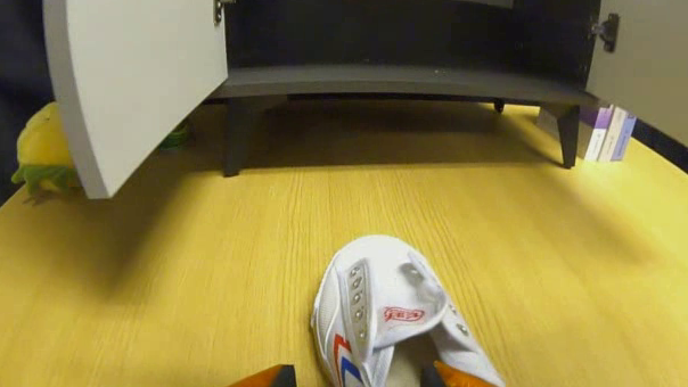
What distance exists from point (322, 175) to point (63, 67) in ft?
1.113

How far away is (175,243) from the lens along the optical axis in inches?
12.60

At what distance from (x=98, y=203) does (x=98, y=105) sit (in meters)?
0.307

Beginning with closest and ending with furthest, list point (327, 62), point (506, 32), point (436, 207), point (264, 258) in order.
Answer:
1. point (264, 258)
2. point (436, 207)
3. point (327, 62)
4. point (506, 32)

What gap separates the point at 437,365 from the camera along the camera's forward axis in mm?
133

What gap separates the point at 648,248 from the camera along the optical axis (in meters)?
0.299

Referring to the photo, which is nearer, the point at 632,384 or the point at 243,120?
the point at 632,384

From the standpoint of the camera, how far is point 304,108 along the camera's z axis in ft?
2.122

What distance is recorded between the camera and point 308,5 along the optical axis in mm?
543

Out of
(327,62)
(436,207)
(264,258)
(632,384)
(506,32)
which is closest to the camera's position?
(632,384)

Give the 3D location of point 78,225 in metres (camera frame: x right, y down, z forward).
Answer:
(-0.305, 0.040, 0.335)

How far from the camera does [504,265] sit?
294 millimetres

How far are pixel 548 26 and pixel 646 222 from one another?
14.20 inches

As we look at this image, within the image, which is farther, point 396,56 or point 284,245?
point 396,56

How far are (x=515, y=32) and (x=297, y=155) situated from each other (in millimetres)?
465

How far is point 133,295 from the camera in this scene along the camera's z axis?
258 mm

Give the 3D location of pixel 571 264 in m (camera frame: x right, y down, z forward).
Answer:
(0.214, 0.076, 0.290)

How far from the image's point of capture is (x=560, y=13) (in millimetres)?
407

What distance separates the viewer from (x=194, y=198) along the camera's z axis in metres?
0.388

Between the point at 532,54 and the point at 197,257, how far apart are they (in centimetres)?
58.4

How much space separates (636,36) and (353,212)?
0.396 m

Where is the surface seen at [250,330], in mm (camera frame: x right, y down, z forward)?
(-68, 111, 237)

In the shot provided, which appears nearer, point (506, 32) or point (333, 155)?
point (333, 155)
